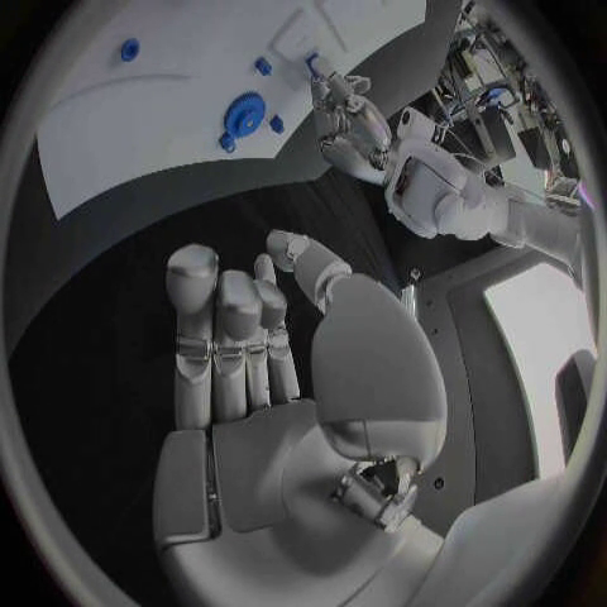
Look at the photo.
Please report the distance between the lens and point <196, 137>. 15.8 centimetres.
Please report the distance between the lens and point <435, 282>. 241.6 centimetres.
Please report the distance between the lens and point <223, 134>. 18.6 centimetres.
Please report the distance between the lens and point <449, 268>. 228.0 centimetres.
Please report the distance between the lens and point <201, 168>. 22.6 centimetres.
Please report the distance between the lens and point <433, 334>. 199.6 centimetres.
